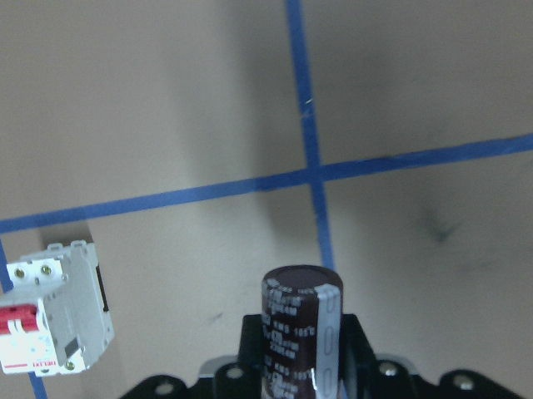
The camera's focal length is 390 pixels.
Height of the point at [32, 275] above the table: 0.035 m.
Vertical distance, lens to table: 0.252 m.
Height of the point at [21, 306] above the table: 0.057 m.
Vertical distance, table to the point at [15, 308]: 0.057 m.
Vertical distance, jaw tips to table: 0.103 m.
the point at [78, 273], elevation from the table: 0.021 m.
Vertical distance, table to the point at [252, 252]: 0.000 m.
